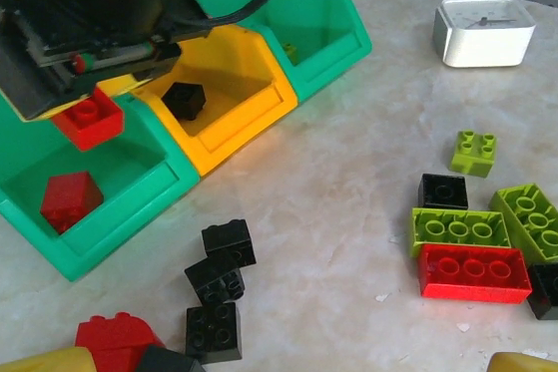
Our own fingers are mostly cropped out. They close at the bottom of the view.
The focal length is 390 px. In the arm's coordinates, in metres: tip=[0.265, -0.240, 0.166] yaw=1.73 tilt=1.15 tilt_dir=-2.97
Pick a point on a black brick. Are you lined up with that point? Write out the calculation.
Black brick: pixel (185, 98)
Spot straight below the gripper: below the image
Offset right in the image ≈ -0.106 m
Offset up in the image ≈ 0.307 m
Image right, in the arm's axes = (cos(yaw), sin(yaw)) = (cos(1.73), sin(1.73)) = (-0.159, 0.987)
Image up, in the arm's axes = (-sin(yaw), cos(yaw)) = (-0.987, -0.159)
Move = offset right × image right + offset up × image up = -0.106 × (-0.159, 0.987) + 0.307 × (-0.987, -0.159) = (-0.286, -0.153) m
Goal = tip + move = (0.265, -0.240) + (-0.286, -0.153) = (-0.021, -0.393) m
Length of the move = √((-0.286)² + (-0.153)²) = 0.324 m
Lined up (within 0.02 m)? 0.324 ≥ 0.02, so no
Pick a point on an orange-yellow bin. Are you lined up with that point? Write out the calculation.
Orange-yellow bin: pixel (235, 125)
Spot straight below the gripper: below the image
Offset right in the image ≈ -0.049 m
Offset up in the image ≈ 0.244 m
Image right, in the arm's axes = (cos(yaw), sin(yaw)) = (cos(1.73), sin(1.73)) = (-0.159, 0.987)
Image up, in the arm's axes = (-sin(yaw), cos(yaw)) = (-0.987, -0.159)
Move = offset right × image right + offset up × image up = -0.049 × (-0.159, 0.987) + 0.244 × (-0.987, -0.159) = (-0.233, -0.087) m
Goal = tip + move = (0.265, -0.240) + (-0.233, -0.087) = (0.032, -0.327) m
Length of the move = √((-0.233)² + (-0.087)²) = 0.249 m
Lined up (within 0.02 m)? 0.249 ≥ 0.02, so no
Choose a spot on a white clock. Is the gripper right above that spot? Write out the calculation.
White clock: pixel (483, 30)
Spot straight below the gripper: below the image
Offset right in the image ≈ 0.195 m
Offset up in the image ≈ 0.375 m
Image right, in the arm's axes = (cos(yaw), sin(yaw)) = (cos(1.73), sin(1.73)) = (-0.159, 0.987)
Image up, in the arm's axes = (-sin(yaw), cos(yaw)) = (-0.987, -0.159)
Move = offset right × image right + offset up × image up = 0.195 × (-0.159, 0.987) + 0.375 × (-0.987, -0.159) = (-0.401, 0.133) m
Goal = tip + move = (0.265, -0.240) + (-0.401, 0.133) = (-0.136, -0.107) m
Length of the move = √((-0.401)² + 0.133²) = 0.422 m
Lined up (within 0.02 m)? 0.422 ≥ 0.02, so no
